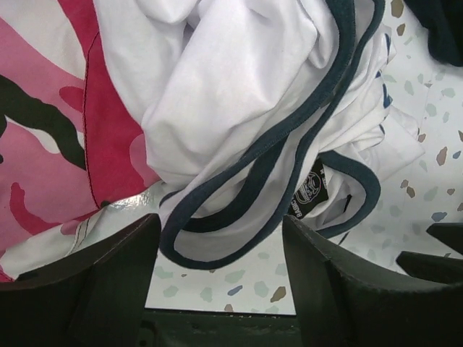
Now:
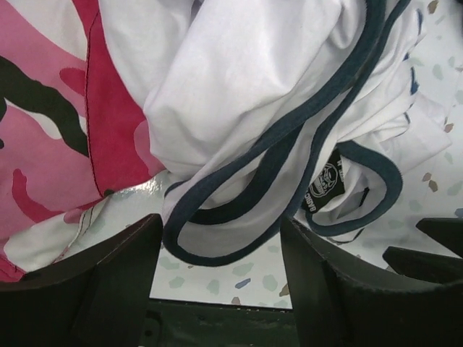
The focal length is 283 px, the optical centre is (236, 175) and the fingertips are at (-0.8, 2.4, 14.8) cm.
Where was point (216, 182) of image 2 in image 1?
[209, 190]
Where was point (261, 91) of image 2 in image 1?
[248, 107]
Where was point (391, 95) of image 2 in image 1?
[365, 109]
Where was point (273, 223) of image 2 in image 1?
[260, 229]
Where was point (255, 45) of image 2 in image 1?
[242, 67]
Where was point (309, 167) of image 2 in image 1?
[294, 175]
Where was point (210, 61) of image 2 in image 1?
[202, 80]
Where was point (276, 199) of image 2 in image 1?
[264, 206]
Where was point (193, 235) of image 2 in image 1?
[187, 242]
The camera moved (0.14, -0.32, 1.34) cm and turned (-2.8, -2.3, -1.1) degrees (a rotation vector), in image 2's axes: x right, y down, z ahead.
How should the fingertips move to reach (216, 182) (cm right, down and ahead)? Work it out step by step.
Match in image 1: (209, 190)
Lens distortion: small
With the camera's turn undone = (209, 190) rotated by (2.8, 2.3, 1.1) degrees = (220, 176)
Disparity in y = 176 - 182 = -6 px, too small to triangulate
Depth by eye ~ 14.7 cm
Right of the camera = (x - centre x) * depth / focal length = (216 - 236) * 14.7 / 283 = -1.0 cm
Down from the camera = (y - centre y) * depth / focal length = (182 - 175) * 14.7 / 283 = 0.4 cm
From the fingertips = (right, down, depth) - fingertips = (-1.0, 0.4, 14.7) - (-0.8, 2.4, 14.8) = (-0.2, -2.0, -0.1) cm
If I closed now, would that point be between the fingertips? maybe
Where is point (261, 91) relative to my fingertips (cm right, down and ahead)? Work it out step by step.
Match in image 1: (248, 107)
Lens distortion: small
With the camera's turn undone = (248, 107) rotated by (2.8, 2.3, 1.1) degrees = (261, 92)
Disparity in y = 92 - 91 = 1 px, too small to triangulate
Depth by eye ~ 13.5 cm
Right of the camera = (x - centre x) * depth / focal length = (261 - 236) * 13.5 / 283 = 1.2 cm
Down from the camera = (y - centre y) * depth / focal length = (91 - 175) * 13.5 / 283 = -4.0 cm
From the fingertips = (right, down, depth) - fingertips = (1.2, -4.0, 13.5) - (-0.8, 2.4, 14.8) = (2.0, -6.4, -1.3) cm
If I closed now, would that point be between the fingertips? no
